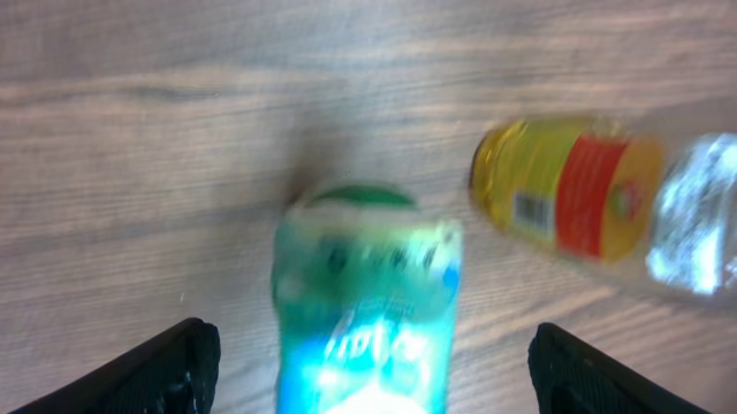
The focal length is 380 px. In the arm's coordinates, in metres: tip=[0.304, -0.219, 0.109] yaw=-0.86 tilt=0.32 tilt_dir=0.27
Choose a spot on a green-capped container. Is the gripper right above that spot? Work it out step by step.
Green-capped container: pixel (367, 301)
Spot straight below the gripper: (366, 340)
Gap right in the picture ≈ 0.000 m
Gap up in the picture ≈ 0.009 m
Picture right, in the arm's axes = (cos(yaw), sin(yaw)) = (cos(-0.86), sin(-0.86)) = (0.652, -0.758)
Picture up, in the arm's axes = (-sin(yaw), cos(yaw)) = (0.758, 0.652)
Move = gap right × picture right + gap up × picture up = 0.000 × (0.652, -0.758) + 0.009 × (0.758, 0.652) = (0.007, 0.006) m
New position = tip + move = (0.304, -0.219) + (0.007, 0.006) = (0.311, -0.213) m
Length of the move = √(0.007² + 0.006²) = 0.009 m
Lined up (within 0.02 m)? 0.009 < 0.02, so yes
